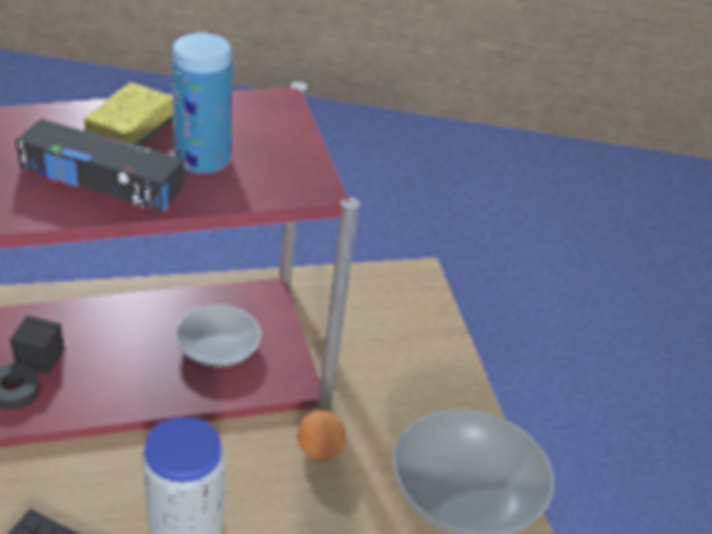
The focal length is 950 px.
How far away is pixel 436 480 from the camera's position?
45.58 inches

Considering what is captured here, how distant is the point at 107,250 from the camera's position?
9.167 feet

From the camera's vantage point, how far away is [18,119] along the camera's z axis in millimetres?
1097

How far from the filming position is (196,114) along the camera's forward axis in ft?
3.271

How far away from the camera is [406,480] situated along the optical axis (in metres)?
1.130

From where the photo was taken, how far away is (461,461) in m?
1.184

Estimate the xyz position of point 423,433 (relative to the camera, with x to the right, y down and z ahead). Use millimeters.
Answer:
(85, 206, 1173)

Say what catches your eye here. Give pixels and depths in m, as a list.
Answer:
- jar (184,483): 0.962 m
- bowl (473,473): 1.174 m
- box (102,164): 0.981 m

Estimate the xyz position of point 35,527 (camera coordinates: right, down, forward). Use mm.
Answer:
(-361, 293, 1023)

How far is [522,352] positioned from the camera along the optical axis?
8.666 feet

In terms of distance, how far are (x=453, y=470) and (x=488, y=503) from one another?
0.060 m

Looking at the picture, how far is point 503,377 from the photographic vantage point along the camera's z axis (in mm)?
2559
